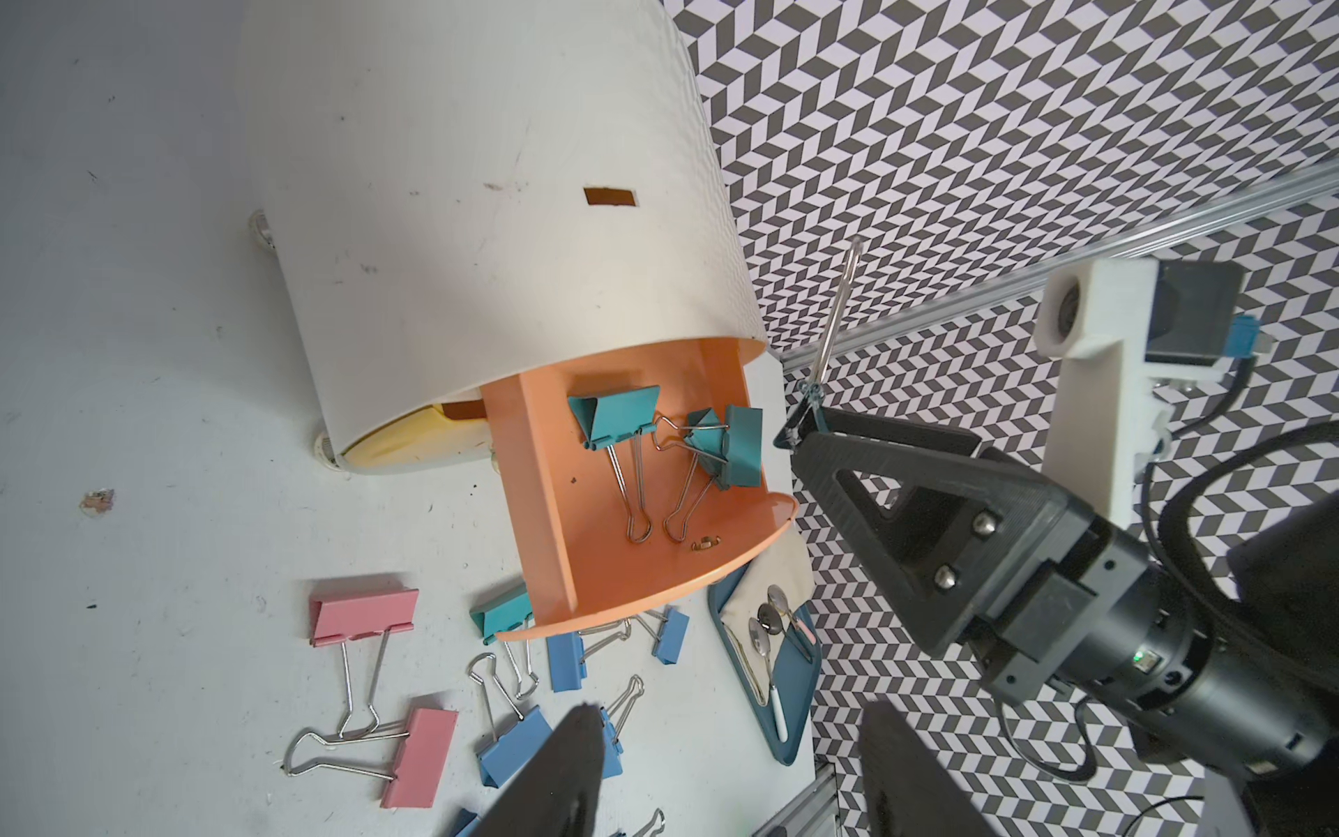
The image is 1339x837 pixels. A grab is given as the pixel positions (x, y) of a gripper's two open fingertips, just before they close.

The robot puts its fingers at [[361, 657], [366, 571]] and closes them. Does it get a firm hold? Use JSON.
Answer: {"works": true}

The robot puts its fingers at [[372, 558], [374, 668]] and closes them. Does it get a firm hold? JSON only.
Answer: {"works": true}

